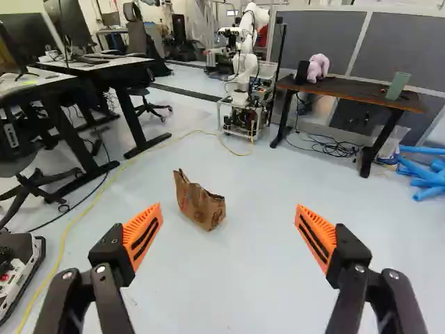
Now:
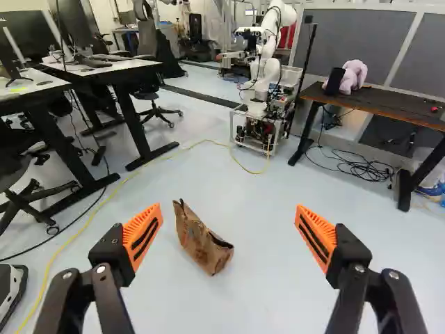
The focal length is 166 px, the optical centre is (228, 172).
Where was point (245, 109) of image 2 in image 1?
[230, 100]
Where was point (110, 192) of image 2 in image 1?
[112, 176]
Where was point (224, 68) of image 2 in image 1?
[209, 66]
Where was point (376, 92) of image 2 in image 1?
[339, 81]
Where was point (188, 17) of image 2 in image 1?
[171, 17]
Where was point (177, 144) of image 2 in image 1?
[170, 134]
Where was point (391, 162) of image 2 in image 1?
[356, 141]
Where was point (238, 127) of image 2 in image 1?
[225, 117]
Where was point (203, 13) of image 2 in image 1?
[186, 14]
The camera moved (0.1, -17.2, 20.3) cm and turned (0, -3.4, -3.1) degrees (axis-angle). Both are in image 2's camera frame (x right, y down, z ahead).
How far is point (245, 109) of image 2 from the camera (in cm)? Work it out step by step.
In image 1: (230, 100)
Lens distortion: small
Without the rotation = (230, 100) rotated by (0, 3.4, 3.1) degrees = (244, 100)
Disparity in y = 100 - 109 = -9 px, too small to triangulate
Depth ≈ 167.3 cm
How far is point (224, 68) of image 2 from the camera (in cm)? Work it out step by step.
In image 1: (209, 66)
Lens distortion: small
Without the rotation = (209, 66) rotated by (0, 3.4, 3.1) degrees = (225, 66)
Disparity in y = 66 - 68 = -2 px, too small to triangulate
Depth ≈ 434.6 cm
